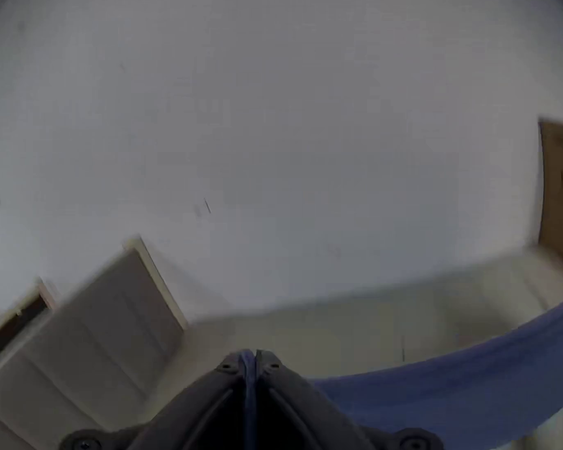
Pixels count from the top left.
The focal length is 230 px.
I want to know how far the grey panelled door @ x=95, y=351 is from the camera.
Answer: around 37.6 centimetres
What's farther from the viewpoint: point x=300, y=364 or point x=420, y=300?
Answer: point x=420, y=300
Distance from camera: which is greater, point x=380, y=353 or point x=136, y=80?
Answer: point x=136, y=80
